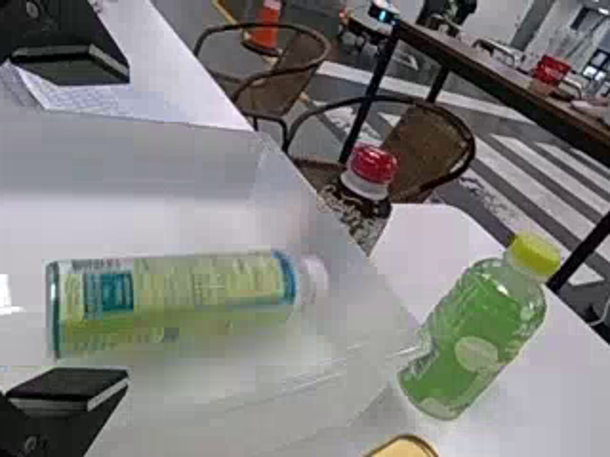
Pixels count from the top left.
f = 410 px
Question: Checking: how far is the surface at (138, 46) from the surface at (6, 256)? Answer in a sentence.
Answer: The surface at (138, 46) and the surface at (6, 256) sit about 89.0 centimeters from each other.

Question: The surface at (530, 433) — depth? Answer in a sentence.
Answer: The surface at (530, 433) appears at a camera distance of 33.2 centimeters.

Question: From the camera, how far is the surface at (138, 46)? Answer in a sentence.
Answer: Judging by eye, the surface at (138, 46) is 103.6 centimeters from the camera.

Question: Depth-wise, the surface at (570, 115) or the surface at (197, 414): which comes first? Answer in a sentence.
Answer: From the camera's viewpoint, the closer of the surface at (570, 115) and the surface at (197, 414) is the surface at (197, 414).

